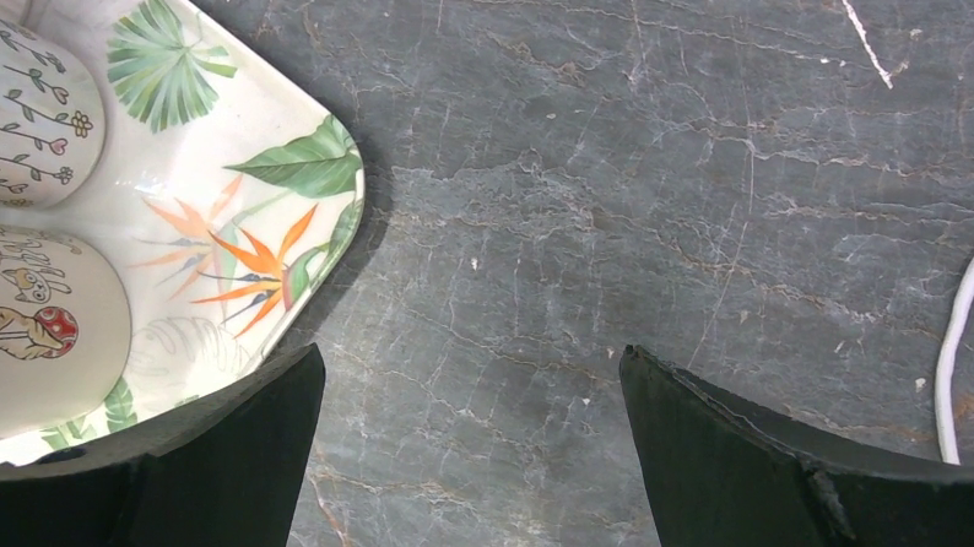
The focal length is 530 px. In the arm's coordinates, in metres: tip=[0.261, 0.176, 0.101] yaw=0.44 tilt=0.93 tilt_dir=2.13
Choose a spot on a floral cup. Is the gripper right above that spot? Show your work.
Floral cup: at (28, 92)
Going straight down, the gripper lands at: (506, 338)
Offset right in the picture: about -0.200 m
Offset up in the picture: about 0.106 m
Picture right, in the arm's axes = (cos(yaw), sin(yaw)) = (cos(0.44), sin(0.44)) = (0.905, 0.426)
Picture up, in the arm's axes = (-sin(yaw), cos(yaw)) = (-0.426, 0.905)
Move = offset right * picture right + offset up * picture up = -0.200 * (0.905, 0.426) + 0.106 * (-0.426, 0.905) = (-0.226, 0.011) m
Target = tip + move = (0.261, 0.176) + (-0.226, 0.011) = (0.035, 0.187) m
Distance to move = sqrt((-0.226)^2 + 0.011^2) = 0.226 m
Lined up (within 0.02 m)? 0.226 >= 0.02, so no
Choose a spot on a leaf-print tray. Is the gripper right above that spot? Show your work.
Leaf-print tray: at (216, 205)
Going straight down, the gripper lands at: (506, 338)
Offset right in the picture: about -0.144 m
Offset up in the picture: about 0.065 m
Picture right, in the arm's axes = (cos(yaw), sin(yaw)) = (cos(0.44), sin(0.44)) = (0.905, 0.426)
Picture up, in the arm's axes = (-sin(yaw), cos(yaw)) = (-0.426, 0.905)
Move = offset right * picture right + offset up * picture up = -0.144 * (0.905, 0.426) + 0.065 * (-0.426, 0.905) = (-0.158, -0.003) m
Target = tip + move = (0.261, 0.176) + (-0.158, -0.003) = (0.103, 0.173) m
Distance to move = sqrt((-0.158)^2 + (-0.003)^2) = 0.158 m
Lined up (within 0.02 m)? 0.158 >= 0.02, so no
